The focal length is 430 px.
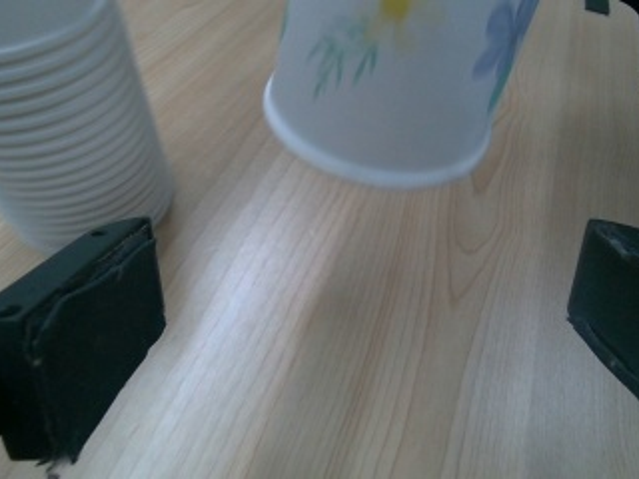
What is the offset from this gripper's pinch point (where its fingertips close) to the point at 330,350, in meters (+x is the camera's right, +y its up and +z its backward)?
(-0.011, -0.039, -0.067)

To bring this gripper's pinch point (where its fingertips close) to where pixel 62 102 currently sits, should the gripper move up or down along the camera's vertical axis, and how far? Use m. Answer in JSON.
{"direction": "up", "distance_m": 0.049}

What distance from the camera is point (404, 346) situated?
0.182 meters

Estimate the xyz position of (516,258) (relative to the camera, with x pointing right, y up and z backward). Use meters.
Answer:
(0.099, -0.010, -0.213)

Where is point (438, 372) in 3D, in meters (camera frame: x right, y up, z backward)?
(0.049, -0.055, -0.177)

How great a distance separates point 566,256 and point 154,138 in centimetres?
20.6

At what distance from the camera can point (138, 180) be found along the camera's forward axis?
18.2 centimetres

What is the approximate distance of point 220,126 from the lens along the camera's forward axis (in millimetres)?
249

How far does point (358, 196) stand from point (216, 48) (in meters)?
0.153

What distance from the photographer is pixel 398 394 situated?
17.0cm

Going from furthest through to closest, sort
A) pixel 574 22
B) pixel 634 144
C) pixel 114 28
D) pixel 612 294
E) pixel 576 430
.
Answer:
pixel 574 22 > pixel 634 144 > pixel 576 430 > pixel 114 28 > pixel 612 294

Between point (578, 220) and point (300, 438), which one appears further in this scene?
point (578, 220)

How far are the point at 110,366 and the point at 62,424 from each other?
0.012m

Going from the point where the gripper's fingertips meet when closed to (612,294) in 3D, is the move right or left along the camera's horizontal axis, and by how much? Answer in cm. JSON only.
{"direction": "right", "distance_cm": 3.2}

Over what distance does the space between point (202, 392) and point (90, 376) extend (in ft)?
0.346

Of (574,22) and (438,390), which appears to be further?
(574,22)

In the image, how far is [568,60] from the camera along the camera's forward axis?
326mm

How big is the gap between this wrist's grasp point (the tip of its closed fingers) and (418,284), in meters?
0.094

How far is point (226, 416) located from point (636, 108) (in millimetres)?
336

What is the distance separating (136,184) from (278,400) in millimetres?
105

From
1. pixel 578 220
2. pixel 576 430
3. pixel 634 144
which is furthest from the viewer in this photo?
pixel 634 144

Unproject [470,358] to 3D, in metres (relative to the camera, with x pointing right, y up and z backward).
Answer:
(0.064, -0.051, -0.181)

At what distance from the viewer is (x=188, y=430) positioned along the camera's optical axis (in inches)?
6.22

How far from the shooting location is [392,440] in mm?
161

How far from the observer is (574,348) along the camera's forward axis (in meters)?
0.187

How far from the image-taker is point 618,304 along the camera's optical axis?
0.067 meters

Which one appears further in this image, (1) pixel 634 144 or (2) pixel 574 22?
(2) pixel 574 22
